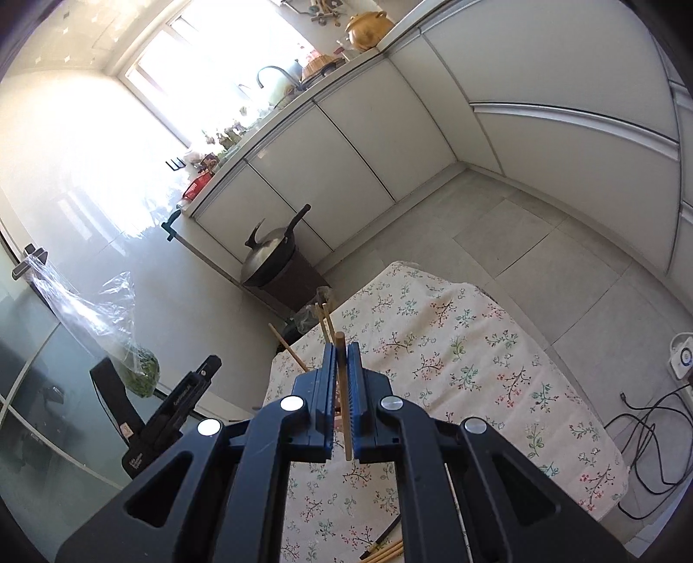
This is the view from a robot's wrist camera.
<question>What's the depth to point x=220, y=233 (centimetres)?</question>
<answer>That's 121.9 cm.</answer>
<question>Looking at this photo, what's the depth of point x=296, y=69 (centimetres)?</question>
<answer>It's about 116.8 cm away.</answer>
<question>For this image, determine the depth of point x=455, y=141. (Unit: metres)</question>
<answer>Looks like 1.014 m.</answer>
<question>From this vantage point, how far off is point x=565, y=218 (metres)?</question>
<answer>Approximately 0.632 m.</answer>
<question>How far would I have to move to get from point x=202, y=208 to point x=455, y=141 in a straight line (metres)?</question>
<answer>The distance is about 1.238 m.</answer>
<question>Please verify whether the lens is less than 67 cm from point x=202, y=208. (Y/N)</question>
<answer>N.</answer>
